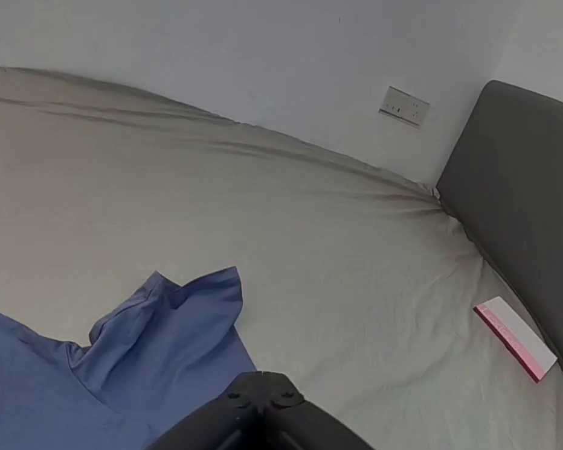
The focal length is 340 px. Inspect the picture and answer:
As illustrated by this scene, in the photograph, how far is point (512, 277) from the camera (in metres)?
0.789

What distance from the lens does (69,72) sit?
3.316 ft

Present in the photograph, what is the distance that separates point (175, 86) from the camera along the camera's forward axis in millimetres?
1079

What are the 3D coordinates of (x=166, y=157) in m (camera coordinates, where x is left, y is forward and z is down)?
(0.259, 0.735, -0.155)

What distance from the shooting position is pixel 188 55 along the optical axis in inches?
40.49

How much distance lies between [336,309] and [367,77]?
90.0 cm

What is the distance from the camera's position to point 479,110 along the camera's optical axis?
3.533ft

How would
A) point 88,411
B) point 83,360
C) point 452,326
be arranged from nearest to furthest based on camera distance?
point 88,411
point 83,360
point 452,326

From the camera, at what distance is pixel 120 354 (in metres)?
0.307

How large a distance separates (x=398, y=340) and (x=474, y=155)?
87.2 centimetres

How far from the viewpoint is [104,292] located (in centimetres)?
37.4

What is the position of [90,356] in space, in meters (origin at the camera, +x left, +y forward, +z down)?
(0.192, 0.295, 0.134)

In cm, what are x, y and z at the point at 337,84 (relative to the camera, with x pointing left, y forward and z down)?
(-19.7, 110.8, -48.2)

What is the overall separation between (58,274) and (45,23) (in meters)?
1.114

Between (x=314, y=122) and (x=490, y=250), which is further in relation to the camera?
(x=314, y=122)

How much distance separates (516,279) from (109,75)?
1429mm

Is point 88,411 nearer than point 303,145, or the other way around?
point 88,411

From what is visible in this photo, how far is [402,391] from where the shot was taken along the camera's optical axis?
401mm

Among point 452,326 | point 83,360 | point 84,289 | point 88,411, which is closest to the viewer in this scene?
point 88,411

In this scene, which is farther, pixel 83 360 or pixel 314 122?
pixel 314 122

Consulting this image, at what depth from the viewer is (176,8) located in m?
0.941

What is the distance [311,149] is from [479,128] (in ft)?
2.022

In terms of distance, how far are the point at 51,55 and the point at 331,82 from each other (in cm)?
102.7
